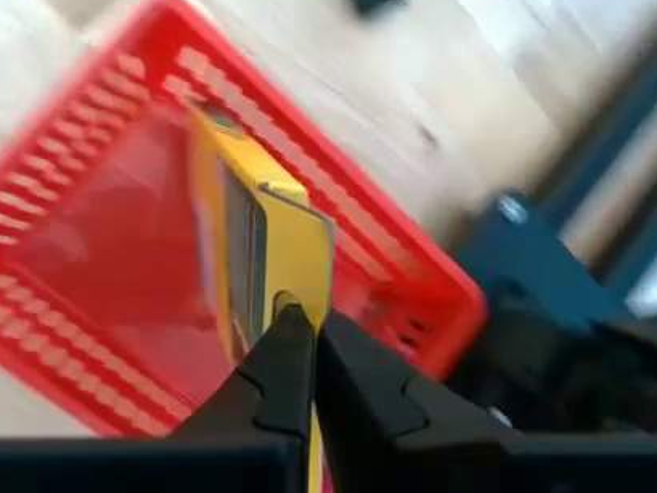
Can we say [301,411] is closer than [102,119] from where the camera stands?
Yes

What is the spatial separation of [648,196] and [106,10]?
0.276 m

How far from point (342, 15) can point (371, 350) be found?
7.35 inches

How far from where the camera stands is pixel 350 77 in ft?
0.761

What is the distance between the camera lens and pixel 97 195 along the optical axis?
19.2cm

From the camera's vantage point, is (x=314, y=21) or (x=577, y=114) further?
(x=577, y=114)

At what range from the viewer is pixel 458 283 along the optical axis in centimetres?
21.3

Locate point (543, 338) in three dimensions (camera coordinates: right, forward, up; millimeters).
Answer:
(73, 190, -31)

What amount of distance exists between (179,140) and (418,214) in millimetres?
114

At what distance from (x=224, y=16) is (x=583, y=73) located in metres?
0.187

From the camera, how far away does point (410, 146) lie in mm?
246

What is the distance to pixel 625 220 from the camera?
0.286 m

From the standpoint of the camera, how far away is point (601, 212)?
0.281 m

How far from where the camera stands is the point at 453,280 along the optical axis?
21.2cm

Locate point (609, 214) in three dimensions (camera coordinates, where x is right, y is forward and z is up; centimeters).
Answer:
(14.2, 28.4, 1.7)

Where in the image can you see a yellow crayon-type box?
(254, 217)

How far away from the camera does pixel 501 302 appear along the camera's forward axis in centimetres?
22.1

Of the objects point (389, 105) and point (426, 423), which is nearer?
point (426, 423)
